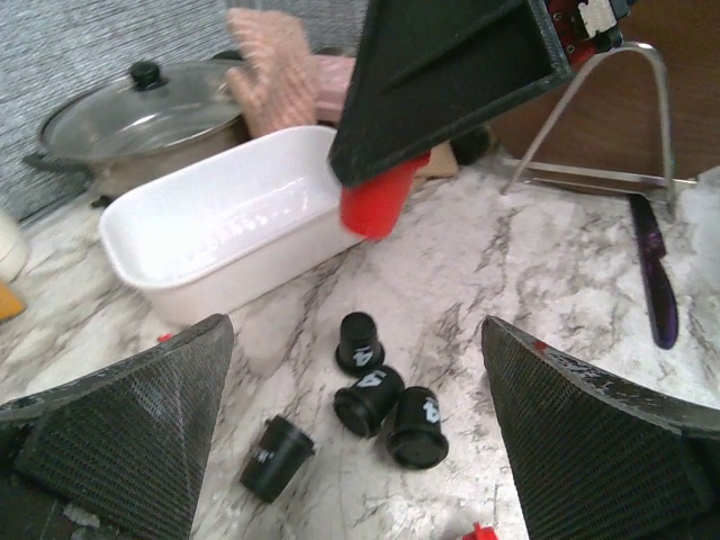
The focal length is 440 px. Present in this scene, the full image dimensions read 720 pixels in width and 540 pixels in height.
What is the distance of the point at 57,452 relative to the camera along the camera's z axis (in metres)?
0.066

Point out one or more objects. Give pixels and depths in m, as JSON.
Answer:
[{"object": "shallow white plastic basket", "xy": [215, 241], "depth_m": 0.445}, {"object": "bright red plastic capsule", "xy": [379, 205], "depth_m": 0.171}]

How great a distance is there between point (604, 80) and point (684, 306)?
0.195 meters

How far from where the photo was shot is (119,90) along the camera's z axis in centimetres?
59.7

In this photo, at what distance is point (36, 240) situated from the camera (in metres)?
0.489

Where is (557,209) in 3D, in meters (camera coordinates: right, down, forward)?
(0.196, -0.061, 0.435)

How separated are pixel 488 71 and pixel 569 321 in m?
0.259

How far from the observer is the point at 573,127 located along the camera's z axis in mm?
404

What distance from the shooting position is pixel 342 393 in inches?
10.95

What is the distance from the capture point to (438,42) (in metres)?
0.133

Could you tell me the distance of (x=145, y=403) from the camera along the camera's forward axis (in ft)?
0.303

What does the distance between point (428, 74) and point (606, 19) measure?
0.049 meters

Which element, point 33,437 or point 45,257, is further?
point 45,257

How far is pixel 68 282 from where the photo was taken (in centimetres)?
43.0

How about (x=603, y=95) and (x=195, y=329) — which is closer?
(x=195, y=329)

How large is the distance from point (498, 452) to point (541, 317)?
118 mm

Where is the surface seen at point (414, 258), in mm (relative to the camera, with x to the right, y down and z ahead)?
(50, -12, 405)

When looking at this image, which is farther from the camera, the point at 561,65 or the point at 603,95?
the point at 603,95
